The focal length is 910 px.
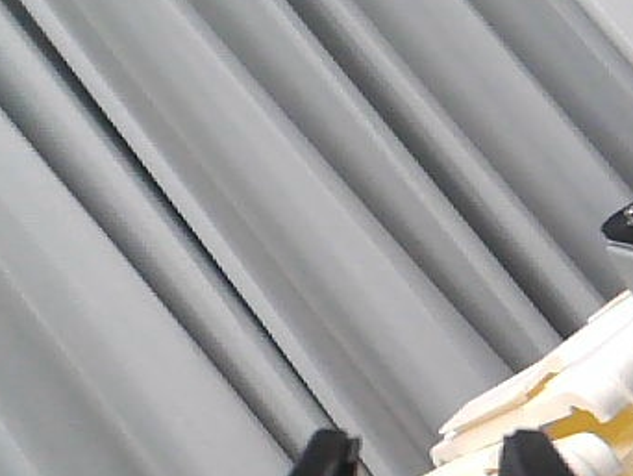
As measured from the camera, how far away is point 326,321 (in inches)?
35.58

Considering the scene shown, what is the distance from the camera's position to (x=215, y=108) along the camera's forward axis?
95.4 centimetres

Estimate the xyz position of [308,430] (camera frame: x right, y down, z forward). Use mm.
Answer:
(-7, 171, 821)

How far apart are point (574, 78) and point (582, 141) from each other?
93 millimetres

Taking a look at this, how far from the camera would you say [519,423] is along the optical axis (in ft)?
1.317

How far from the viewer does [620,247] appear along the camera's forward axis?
0.238 metres

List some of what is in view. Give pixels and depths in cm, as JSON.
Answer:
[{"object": "grey pleated curtain", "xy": [111, 197], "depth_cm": 89.5}]

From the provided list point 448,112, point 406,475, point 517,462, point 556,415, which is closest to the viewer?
point 517,462

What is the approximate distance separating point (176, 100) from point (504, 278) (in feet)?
1.257

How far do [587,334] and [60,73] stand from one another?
676 mm

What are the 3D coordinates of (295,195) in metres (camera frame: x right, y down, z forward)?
(-0.021, -0.043, 0.925)

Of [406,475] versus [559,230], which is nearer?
[406,475]

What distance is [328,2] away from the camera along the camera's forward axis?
40.13 inches

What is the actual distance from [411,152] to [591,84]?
23.7 centimetres

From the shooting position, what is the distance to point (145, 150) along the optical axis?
3.003 ft

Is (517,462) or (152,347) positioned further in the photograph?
(152,347)

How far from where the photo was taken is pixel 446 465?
0.477 meters

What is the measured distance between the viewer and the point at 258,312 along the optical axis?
865 mm
